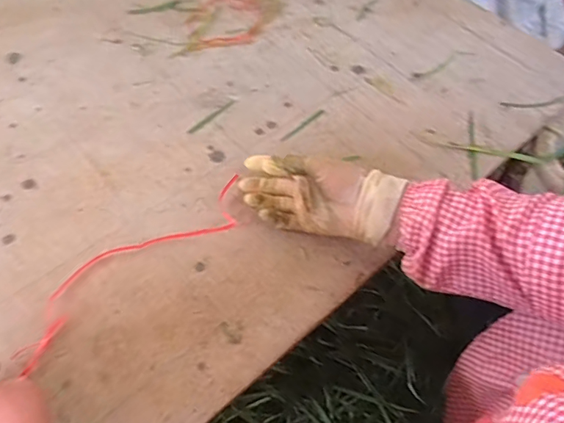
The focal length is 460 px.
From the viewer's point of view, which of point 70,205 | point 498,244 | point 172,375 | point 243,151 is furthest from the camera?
point 243,151

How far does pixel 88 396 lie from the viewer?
398mm

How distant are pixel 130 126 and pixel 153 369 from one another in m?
0.294

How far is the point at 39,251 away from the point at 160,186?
5.49 inches

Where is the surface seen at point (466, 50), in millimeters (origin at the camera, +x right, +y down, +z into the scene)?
(258, -226, 656)

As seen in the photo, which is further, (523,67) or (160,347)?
(523,67)

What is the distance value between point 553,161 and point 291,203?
338 millimetres

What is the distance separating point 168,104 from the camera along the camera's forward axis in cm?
58.8

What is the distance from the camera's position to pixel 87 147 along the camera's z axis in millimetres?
540

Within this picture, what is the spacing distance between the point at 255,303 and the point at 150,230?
0.449 feet

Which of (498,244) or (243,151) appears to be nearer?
(498,244)

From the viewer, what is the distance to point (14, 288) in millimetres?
442

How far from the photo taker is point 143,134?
557 millimetres

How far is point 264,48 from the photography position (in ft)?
2.129

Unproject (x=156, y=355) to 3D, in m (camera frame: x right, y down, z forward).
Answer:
(-0.114, 0.130, 0.419)

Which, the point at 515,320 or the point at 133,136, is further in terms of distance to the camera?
the point at 133,136

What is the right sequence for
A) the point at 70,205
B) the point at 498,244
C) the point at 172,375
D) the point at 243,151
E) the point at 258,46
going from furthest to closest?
the point at 258,46 → the point at 243,151 → the point at 70,205 → the point at 172,375 → the point at 498,244

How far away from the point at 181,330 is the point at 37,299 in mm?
140

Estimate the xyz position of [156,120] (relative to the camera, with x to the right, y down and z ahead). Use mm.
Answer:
(-155, -112, 571)

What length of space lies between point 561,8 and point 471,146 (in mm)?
867

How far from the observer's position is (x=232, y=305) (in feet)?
1.481

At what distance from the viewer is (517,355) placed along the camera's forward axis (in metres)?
0.428

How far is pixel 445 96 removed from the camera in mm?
615
